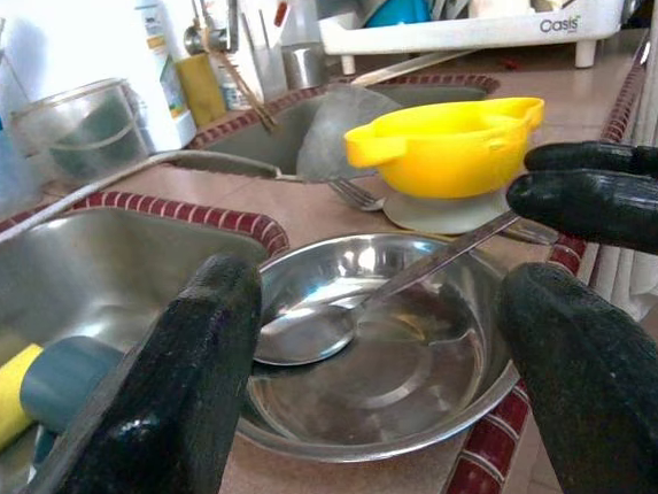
the white dish rack at (481, 25) observed depth: 66 cm
pixel (525, 276) distance from viewpoint: 10 cm
closer one (pixel (153, 206), pixel (424, 91)): Pixel (153, 206)
depth at pixel (644, 352): 7 cm
pixel (583, 147) camera range: 23 cm
